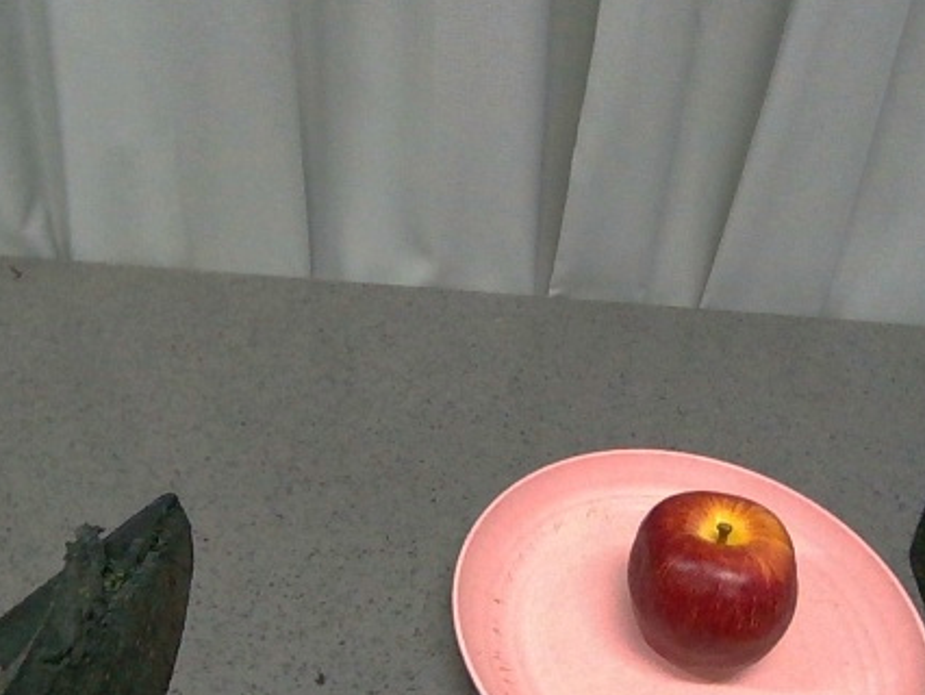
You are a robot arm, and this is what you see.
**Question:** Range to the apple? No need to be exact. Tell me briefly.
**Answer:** The apple sits 0.38 meters from the camera.

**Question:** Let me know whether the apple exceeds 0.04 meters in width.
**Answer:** Yep

